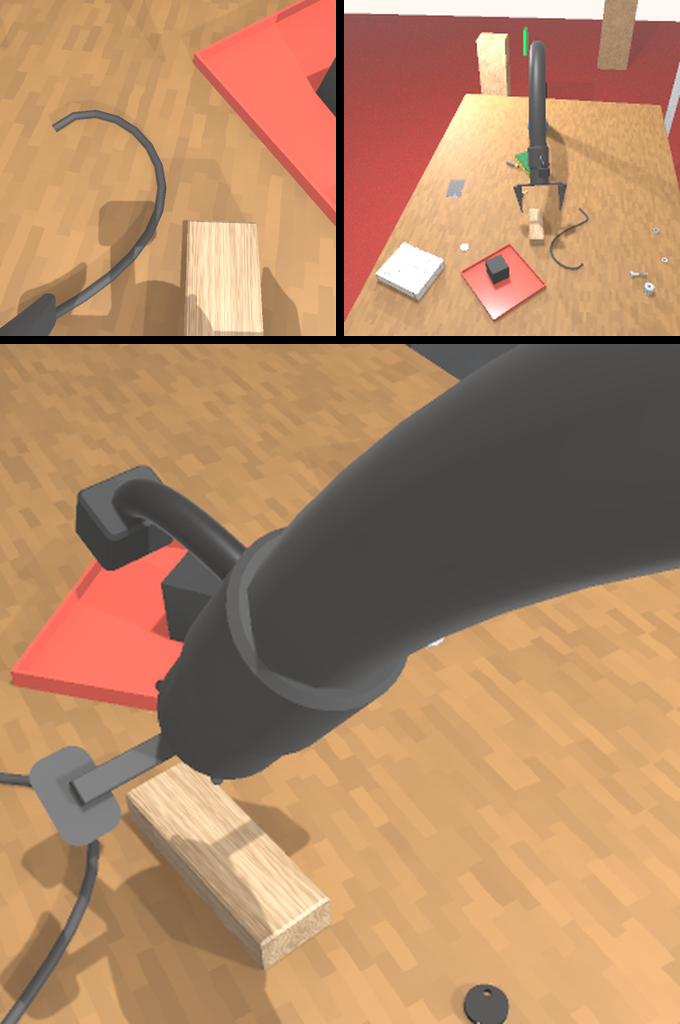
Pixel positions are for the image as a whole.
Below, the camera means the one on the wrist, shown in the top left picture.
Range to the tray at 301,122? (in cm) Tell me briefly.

That's 25.3 cm.

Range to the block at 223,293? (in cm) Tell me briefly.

That's 18.3 cm.

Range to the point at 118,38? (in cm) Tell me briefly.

That's 30.4 cm.

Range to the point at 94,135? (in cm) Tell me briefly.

That's 26.1 cm.

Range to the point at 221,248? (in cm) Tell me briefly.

That's 19.4 cm.

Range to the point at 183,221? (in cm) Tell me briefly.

That's 22.7 cm.

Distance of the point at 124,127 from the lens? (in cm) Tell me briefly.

The depth is 25.7 cm.

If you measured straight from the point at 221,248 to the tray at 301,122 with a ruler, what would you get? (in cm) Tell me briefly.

Looks like 12.6 cm.

